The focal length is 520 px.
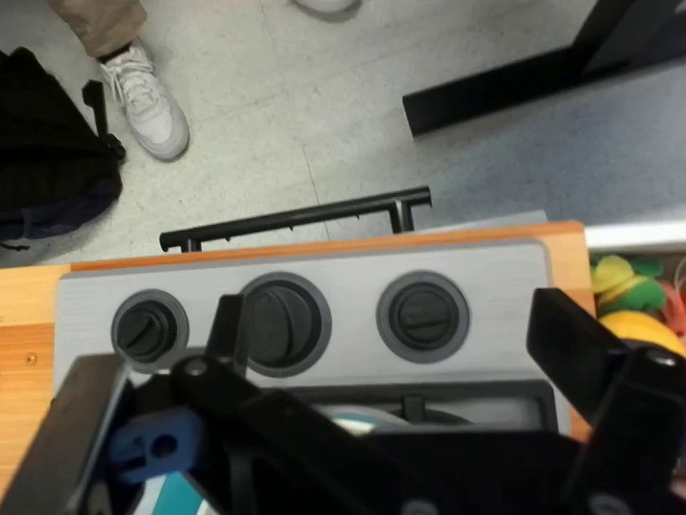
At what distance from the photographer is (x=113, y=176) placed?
89.1cm

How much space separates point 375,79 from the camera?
88.5 centimetres

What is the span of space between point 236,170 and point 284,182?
0.087 meters

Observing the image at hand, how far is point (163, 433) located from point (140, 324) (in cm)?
21.7

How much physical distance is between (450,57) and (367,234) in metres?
0.322

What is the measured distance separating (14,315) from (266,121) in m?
0.642

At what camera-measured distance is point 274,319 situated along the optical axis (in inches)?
11.07

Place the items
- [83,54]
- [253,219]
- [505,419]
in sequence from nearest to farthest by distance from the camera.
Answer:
1. [505,419]
2. [253,219]
3. [83,54]

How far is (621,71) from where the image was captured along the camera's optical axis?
0.837 metres

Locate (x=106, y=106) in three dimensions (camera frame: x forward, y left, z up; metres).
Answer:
(0.951, 0.442, 0.281)

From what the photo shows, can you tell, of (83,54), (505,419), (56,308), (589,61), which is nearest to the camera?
(505,419)

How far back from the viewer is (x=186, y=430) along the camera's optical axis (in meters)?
0.094

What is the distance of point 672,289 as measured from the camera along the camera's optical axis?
34.7cm

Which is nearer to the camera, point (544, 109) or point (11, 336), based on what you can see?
point (11, 336)

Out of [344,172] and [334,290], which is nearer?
[334,290]

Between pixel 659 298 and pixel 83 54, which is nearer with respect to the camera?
pixel 659 298

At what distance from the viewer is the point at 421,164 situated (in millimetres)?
859

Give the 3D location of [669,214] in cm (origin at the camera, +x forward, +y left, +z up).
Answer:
(80.1, -47.5, 6.2)

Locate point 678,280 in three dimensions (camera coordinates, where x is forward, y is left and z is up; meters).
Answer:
(0.350, -0.213, -0.014)

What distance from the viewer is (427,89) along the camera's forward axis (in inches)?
34.07

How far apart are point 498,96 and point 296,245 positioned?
64.9 centimetres

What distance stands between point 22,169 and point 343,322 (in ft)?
2.384

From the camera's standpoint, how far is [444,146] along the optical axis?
0.858 m
